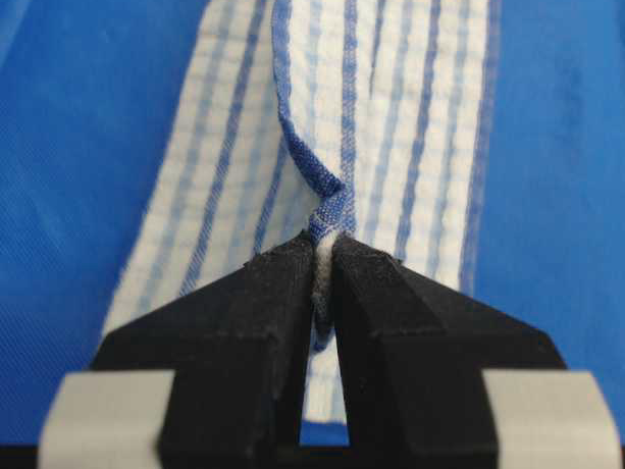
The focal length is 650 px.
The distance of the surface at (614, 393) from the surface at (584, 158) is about 10.0 cm.
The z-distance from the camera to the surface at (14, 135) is 27.4 cm.
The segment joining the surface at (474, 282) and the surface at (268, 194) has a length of 9.0 cm.
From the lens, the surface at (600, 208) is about 27.6 cm away.
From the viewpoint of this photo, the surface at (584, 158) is 28.4 cm away.
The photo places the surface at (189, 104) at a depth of 28.4 cm.
